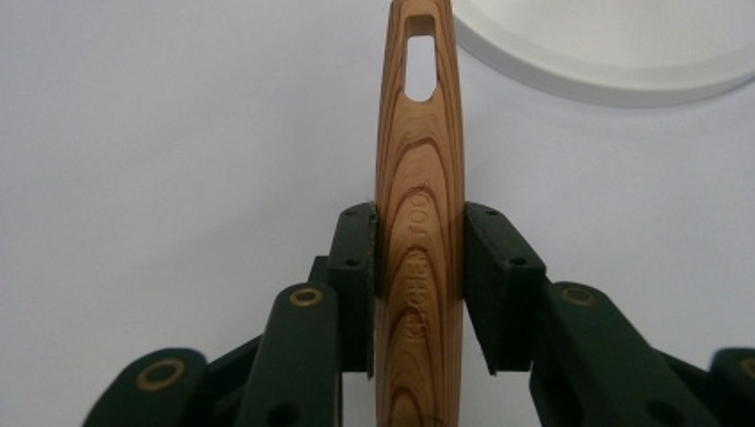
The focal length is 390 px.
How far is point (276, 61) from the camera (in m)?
0.18
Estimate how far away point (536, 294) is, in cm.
7.4
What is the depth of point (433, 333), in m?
0.09
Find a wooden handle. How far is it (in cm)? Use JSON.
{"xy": [421, 148], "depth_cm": 9.5}
